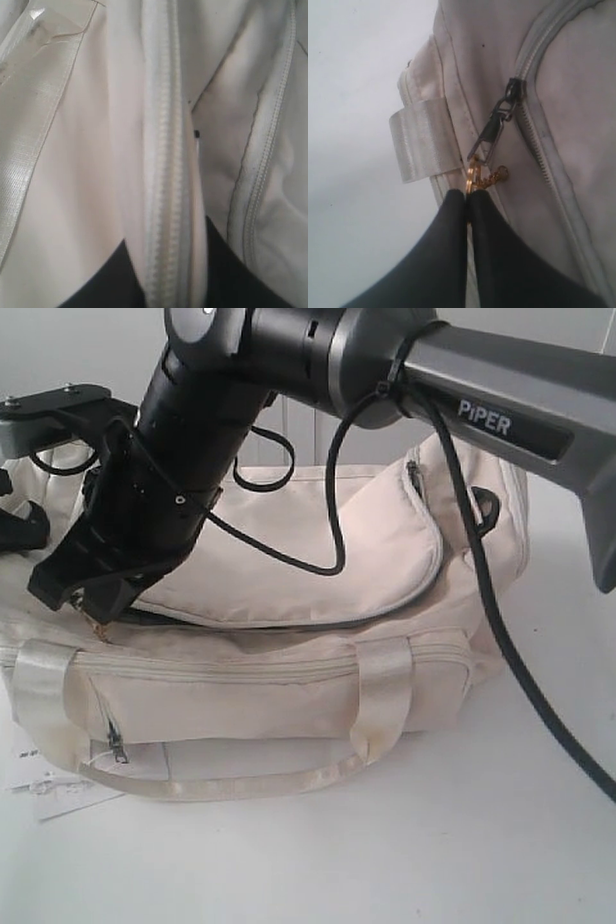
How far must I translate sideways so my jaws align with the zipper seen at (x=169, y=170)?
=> 1 mm left.
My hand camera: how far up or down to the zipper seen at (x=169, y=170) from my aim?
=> 34 mm up.
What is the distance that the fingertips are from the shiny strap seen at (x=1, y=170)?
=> Approximately 115 mm.
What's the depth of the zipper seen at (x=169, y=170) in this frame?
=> Approximately 92 mm.
